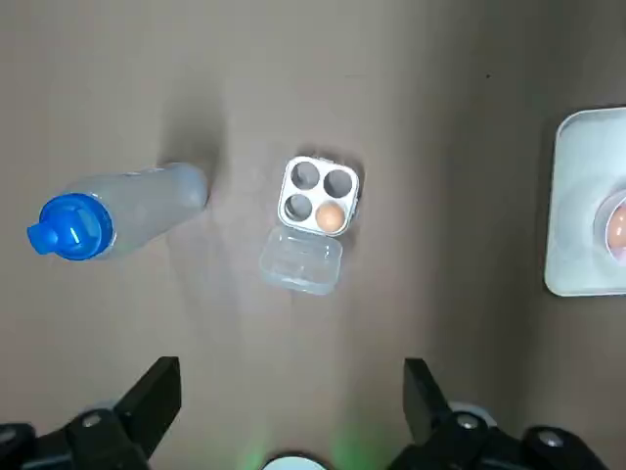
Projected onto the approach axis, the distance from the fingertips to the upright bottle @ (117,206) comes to 22.1 cm.
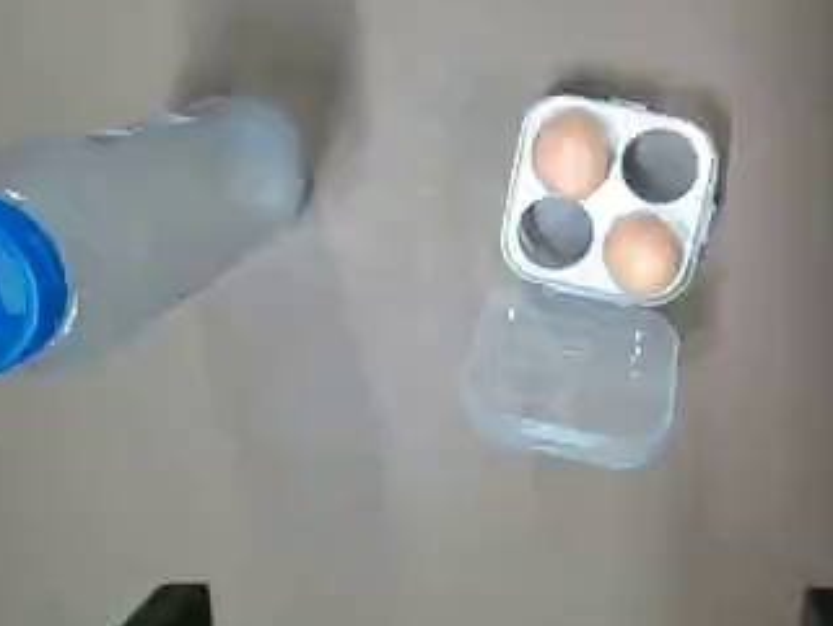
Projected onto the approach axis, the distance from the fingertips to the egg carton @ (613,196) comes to 38.1 cm.
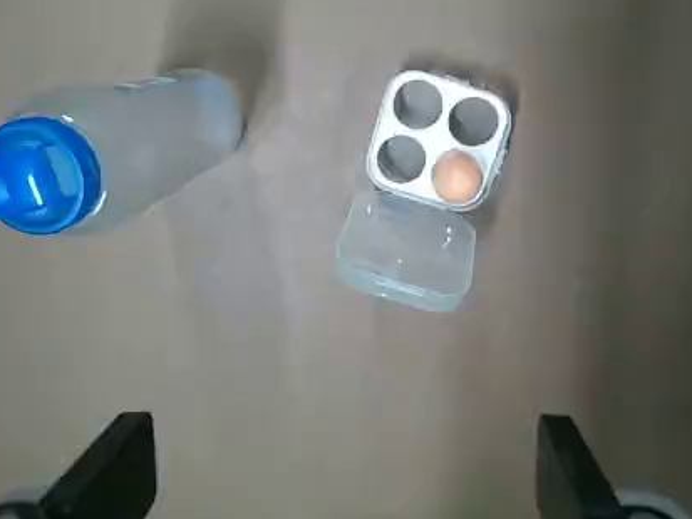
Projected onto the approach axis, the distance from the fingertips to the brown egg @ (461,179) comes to 36.6 cm.
